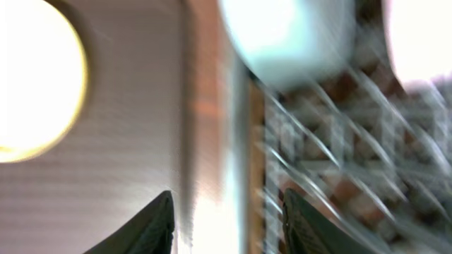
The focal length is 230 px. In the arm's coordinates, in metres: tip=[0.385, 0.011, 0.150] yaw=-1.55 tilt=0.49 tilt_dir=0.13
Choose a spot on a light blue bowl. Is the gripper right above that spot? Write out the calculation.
Light blue bowl: pixel (289, 35)
Spot straight below the gripper: (232, 166)
Offset right in the picture ≈ 0.038 m
Offset up in the picture ≈ 0.094 m
Picture right, in the arm's axes = (cos(yaw), sin(yaw)) = (cos(-1.55), sin(-1.55)) = (0.021, -1.000)
Picture up, in the arm's axes = (-sin(yaw), cos(yaw)) = (1.000, 0.021)
Move = offset right × picture right + offset up × picture up = 0.038 × (0.021, -1.000) + 0.094 × (1.000, 0.021) = (0.095, -0.036) m
New position = tip + move = (0.385, 0.011) + (0.095, -0.036) = (0.480, -0.025) m
Distance to move = √(0.095² + (-0.036)²) = 0.102 m
Lined up (within 0.02 m)? 0.102 ≥ 0.02, so no
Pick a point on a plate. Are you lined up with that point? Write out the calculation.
Plate: pixel (35, 77)
Spot straight below the gripper: (232, 166)
Offset right in the picture ≈ -0.223 m
Offset up in the picture ≈ 0.098 m
Picture right, in the arm's axes = (cos(yaw), sin(yaw)) = (cos(-1.55), sin(-1.55)) = (0.021, -1.000)
Picture up, in the arm's axes = (-sin(yaw), cos(yaw)) = (1.000, 0.021)
Move = offset right × picture right + offset up × picture up = -0.223 × (0.021, -1.000) + 0.098 × (1.000, 0.021) = (0.093, 0.225) m
New position = tip + move = (0.385, 0.011) + (0.093, 0.225) = (0.478, 0.236) m
Distance to move = √(0.093² + 0.225²) = 0.243 m
Lined up (within 0.02 m)? 0.243 ≥ 0.02, so no
